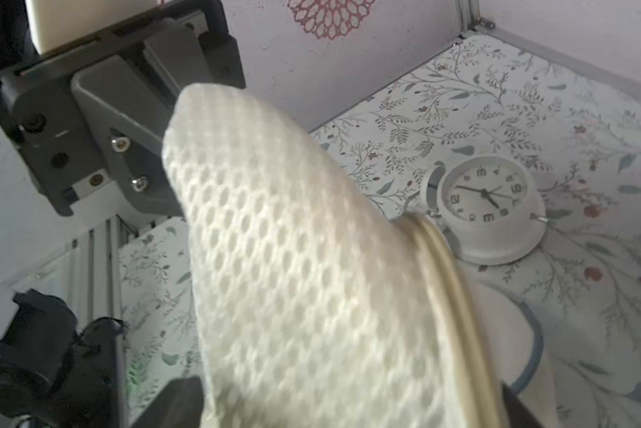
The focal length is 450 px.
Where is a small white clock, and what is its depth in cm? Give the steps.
Location: (485, 202)
Edge pixels: (462, 160), (518, 260)
Size in the image = sqrt((518 - 462)^2 + (260 - 160)^2) = 115 px
Actual size ≈ 12.0 cm
Distance = focal length * actual size / size in the image = 450 * 12.0 / 115 = 47.0 cm
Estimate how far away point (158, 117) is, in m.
0.165
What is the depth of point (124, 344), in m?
0.570
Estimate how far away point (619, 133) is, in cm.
55.4
